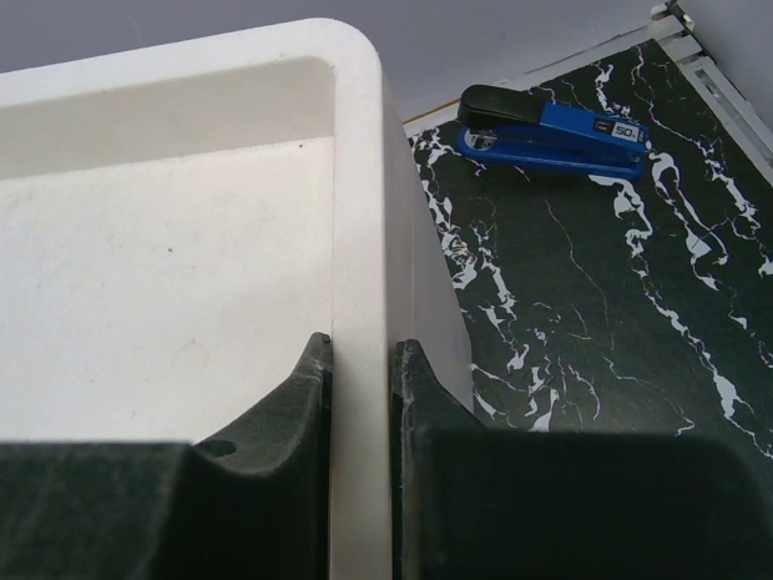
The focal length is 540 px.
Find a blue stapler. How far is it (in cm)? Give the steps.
Pixel: (524, 131)
Endpoints: (459, 120), (644, 143)
Apparent size = √((644 − 459)² + (143 − 120)²) = 186 px
True size ≈ 14.5 cm
Distance from the camera = focal length × true size ÷ apparent size = 540 × 14.5 ÷ 186 = 42.1 cm
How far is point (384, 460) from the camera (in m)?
0.115
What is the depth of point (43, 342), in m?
0.189
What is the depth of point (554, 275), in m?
0.417
